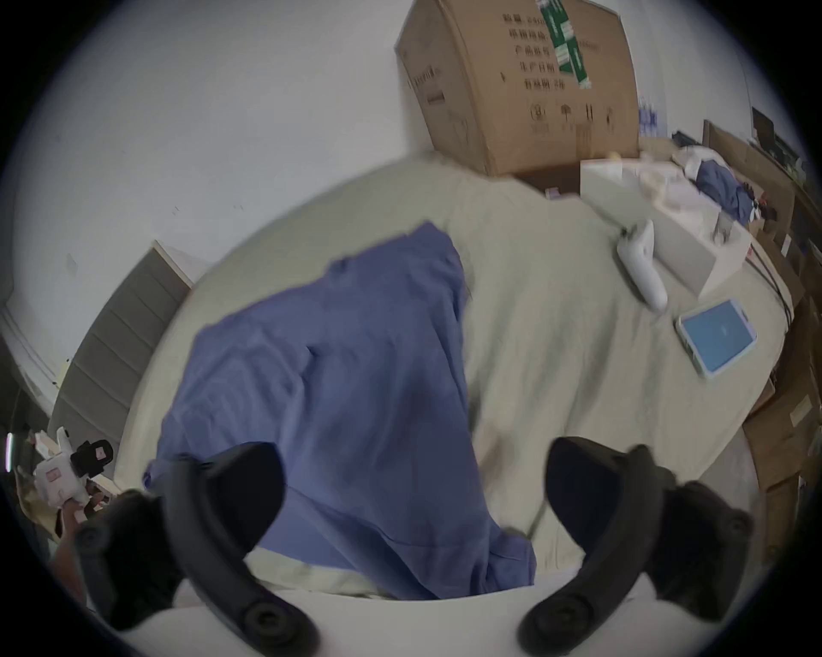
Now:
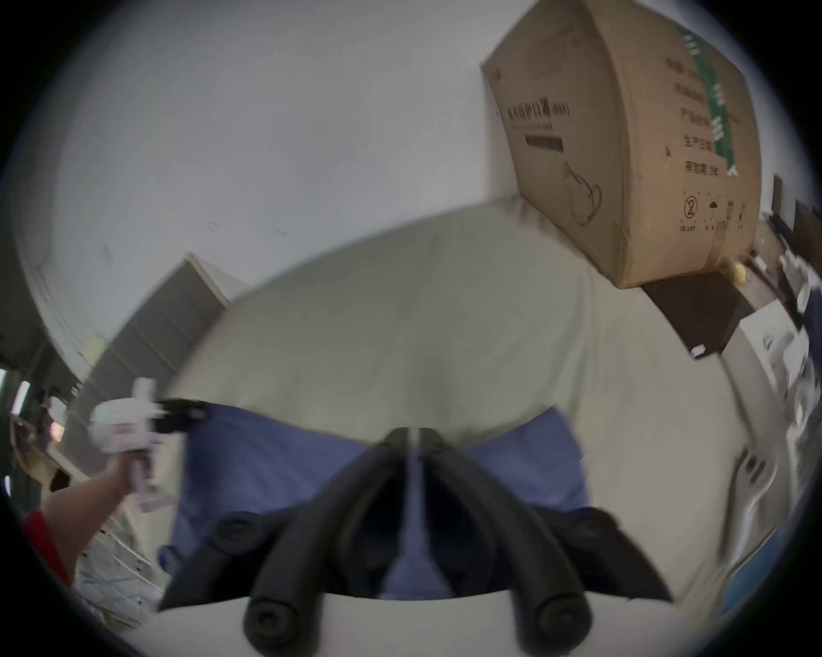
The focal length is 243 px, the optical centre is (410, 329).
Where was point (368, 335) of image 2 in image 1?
[312, 240]
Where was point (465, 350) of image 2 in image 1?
[375, 224]
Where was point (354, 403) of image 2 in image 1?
[303, 270]
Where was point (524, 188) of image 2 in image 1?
[435, 141]
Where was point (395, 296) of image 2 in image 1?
[332, 218]
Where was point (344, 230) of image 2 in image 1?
[292, 196]
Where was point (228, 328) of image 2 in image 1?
[198, 294]
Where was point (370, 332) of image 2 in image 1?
[314, 239]
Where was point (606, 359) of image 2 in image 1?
[470, 205]
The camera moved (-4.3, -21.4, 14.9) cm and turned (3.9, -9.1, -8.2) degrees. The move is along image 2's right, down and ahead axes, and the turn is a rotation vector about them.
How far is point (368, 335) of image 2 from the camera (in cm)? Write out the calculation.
Same point in image 1: (312, 240)
Lens distortion: too large to triangulate
Estimated depth ≈ 42.9 cm
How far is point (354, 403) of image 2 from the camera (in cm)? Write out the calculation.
Same point in image 1: (303, 270)
Lens distortion: too large to triangulate
Estimated depth ≈ 32.8 cm
